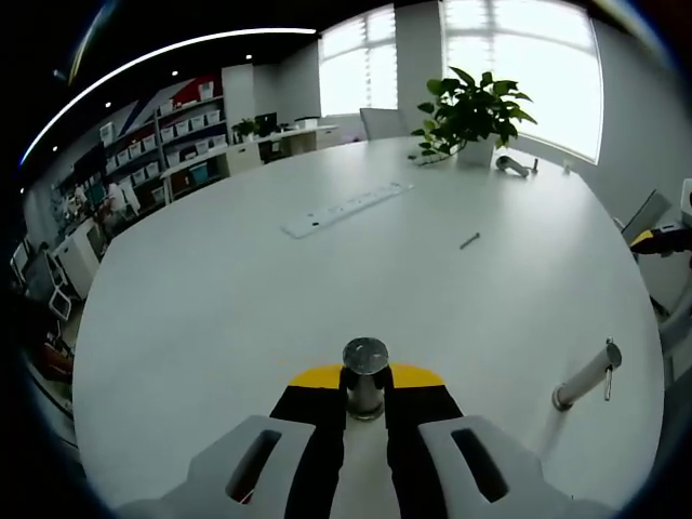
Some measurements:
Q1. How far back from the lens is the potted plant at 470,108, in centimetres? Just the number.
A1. 54.9

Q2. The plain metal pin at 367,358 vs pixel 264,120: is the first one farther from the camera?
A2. no

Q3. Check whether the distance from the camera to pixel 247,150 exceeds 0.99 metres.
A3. yes

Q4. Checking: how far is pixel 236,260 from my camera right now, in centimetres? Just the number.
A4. 27.0

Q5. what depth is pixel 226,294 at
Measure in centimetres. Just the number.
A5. 21.8

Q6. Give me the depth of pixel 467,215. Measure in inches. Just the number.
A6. 13.8

